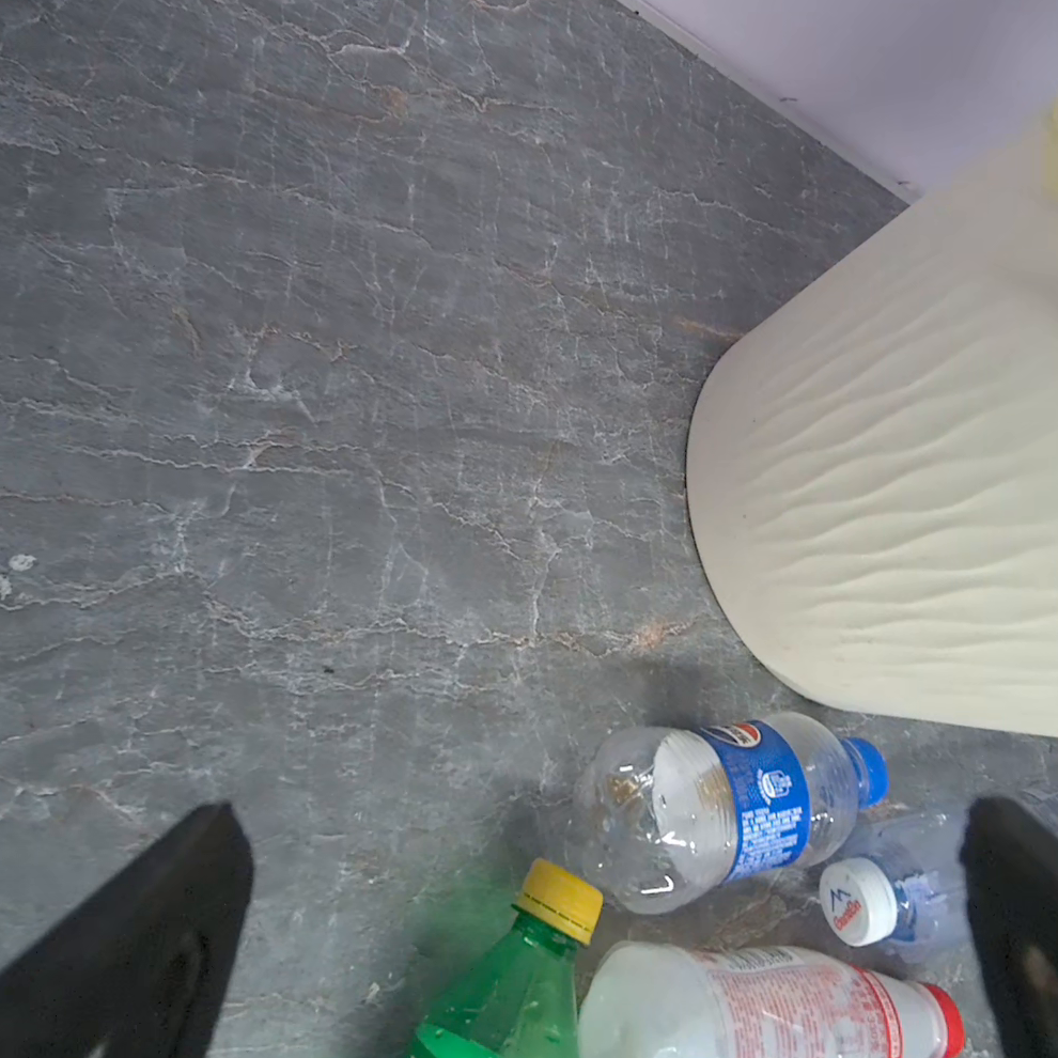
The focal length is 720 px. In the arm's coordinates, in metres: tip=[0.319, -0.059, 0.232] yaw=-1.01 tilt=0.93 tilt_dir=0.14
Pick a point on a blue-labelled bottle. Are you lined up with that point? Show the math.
Blue-labelled bottle: pixel (729, 813)
Spot straight below the gripper: (308, 774)
Offset right in the picture ≈ 0.151 m
Offset up in the picture ≈ -0.016 m
Picture right, in the arm's axes = (cos(yaw), sin(yaw)) = (cos(-1.01), sin(-1.01)) = (0.532, -0.847)
Picture up, in the arm's axes = (-sin(yaw), cos(yaw)) = (0.847, 0.532)
Move = offset right * picture right + offset up * picture up = 0.151 * (0.532, -0.847) + (-0.016) * (0.847, 0.532) = (0.067, -0.136) m
Goal = tip + move = (0.319, -0.059) + (0.067, -0.136) = (0.386, -0.195) m
Length of the move = sqrt(0.067^2 + (-0.136)^2) = 0.152 m
Lined up (within 0.02 m)? 0.152 >= 0.02, so no
